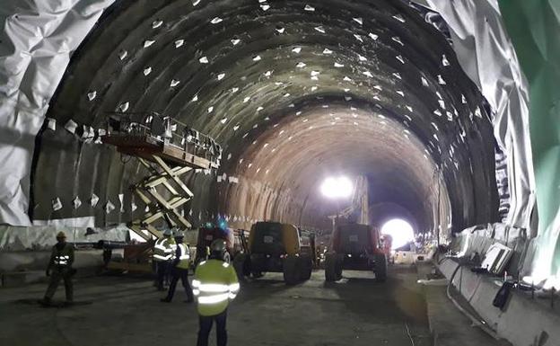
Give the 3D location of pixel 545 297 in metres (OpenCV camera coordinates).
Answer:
(3.12, 1.46, 6.41)

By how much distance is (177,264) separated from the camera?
1228 cm

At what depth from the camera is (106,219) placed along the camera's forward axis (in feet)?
57.2

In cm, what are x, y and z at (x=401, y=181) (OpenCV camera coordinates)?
(919, 61, 4122)

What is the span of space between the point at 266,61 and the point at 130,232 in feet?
24.5

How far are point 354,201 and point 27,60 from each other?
23.9 m

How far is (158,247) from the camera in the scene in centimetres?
1360

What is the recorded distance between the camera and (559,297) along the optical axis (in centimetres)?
620

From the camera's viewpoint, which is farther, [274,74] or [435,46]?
[274,74]

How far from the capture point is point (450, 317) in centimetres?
900

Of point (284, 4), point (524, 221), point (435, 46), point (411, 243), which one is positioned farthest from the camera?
point (411, 243)

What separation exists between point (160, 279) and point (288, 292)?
3.54 metres

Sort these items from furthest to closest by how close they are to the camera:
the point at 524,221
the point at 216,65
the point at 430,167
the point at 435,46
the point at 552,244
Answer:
the point at 430,167 → the point at 216,65 → the point at 435,46 → the point at 524,221 → the point at 552,244

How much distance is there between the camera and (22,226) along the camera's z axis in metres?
13.9

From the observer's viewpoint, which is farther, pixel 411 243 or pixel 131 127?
pixel 411 243

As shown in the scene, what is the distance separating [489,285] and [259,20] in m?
9.88

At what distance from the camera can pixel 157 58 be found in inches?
627

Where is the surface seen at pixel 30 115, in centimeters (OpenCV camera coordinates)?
(-616, -142, 1348)

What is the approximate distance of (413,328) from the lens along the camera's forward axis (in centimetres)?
997

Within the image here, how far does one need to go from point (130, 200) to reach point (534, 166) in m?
14.5

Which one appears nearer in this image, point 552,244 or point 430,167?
point 552,244

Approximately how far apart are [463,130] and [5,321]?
11498 millimetres

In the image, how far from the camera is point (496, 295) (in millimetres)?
7672
